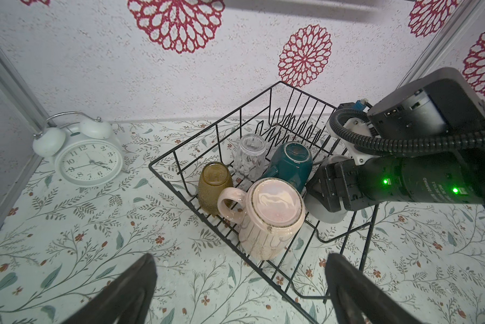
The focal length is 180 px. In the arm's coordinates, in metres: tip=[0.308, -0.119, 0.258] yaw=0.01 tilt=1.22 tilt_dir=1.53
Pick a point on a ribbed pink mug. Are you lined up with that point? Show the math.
Ribbed pink mug: at (272, 221)
Spot straight below the gripper: (227, 312)
Error right in the picture ≈ 0.045 m
Error up in the picture ≈ 0.075 m
Picture right, in the arm's axes = (cos(yaw), sin(yaw)) = (cos(0.01), sin(0.01)) = (1.000, 0.010)
Picture up, in the arm's axes = (-sin(yaw), cos(yaw)) = (-0.010, 1.000)
Move = error right * picture right + error up * picture up = 0.045 * (1.000, 0.010) + 0.075 * (-0.010, 1.000) = (0.044, 0.075) m
Target = tip + move = (0.308, -0.119) + (0.044, 0.075) = (0.352, -0.044) m
Distance to move = sqrt(0.044^2 + 0.075^2) = 0.087 m
Lined up (within 0.02 m)? 0.087 >= 0.02, so no
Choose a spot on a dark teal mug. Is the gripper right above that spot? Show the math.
Dark teal mug: at (293, 165)
Spot straight below the gripper: (227, 312)
Error right in the picture ≈ 0.093 m
Error up in the picture ≈ 0.173 m
Picture right, in the arm's axes = (cos(yaw), sin(yaw)) = (cos(0.01), sin(0.01)) = (1.000, 0.010)
Picture up, in the arm's axes = (-sin(yaw), cos(yaw)) = (-0.010, 1.000)
Move = error right * picture right + error up * picture up = 0.093 * (1.000, 0.010) + 0.173 * (-0.010, 1.000) = (0.091, 0.174) m
Target = tip + move = (0.308, -0.119) + (0.091, 0.174) = (0.399, 0.055) m
Distance to move = sqrt(0.091^2 + 0.174^2) = 0.196 m
Lined up (within 0.02 m)? 0.196 >= 0.02, so no
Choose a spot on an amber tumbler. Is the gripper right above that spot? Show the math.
Amber tumbler: at (215, 188)
Spot straight below the gripper: (227, 312)
Error right in the picture ≈ -0.035 m
Error up in the picture ≈ 0.141 m
Picture right, in the arm's axes = (cos(yaw), sin(yaw)) = (cos(0.01), sin(0.01)) = (1.000, 0.010)
Picture up, in the arm's axes = (-sin(yaw), cos(yaw)) = (-0.010, 1.000)
Move = error right * picture right + error up * picture up = -0.035 * (1.000, 0.010) + 0.141 * (-0.010, 1.000) = (-0.036, 0.141) m
Target = tip + move = (0.308, -0.119) + (-0.036, 0.141) = (0.272, 0.022) m
Distance to move = sqrt((-0.036)^2 + 0.141^2) = 0.146 m
Lined up (within 0.02 m)? 0.146 >= 0.02, so no
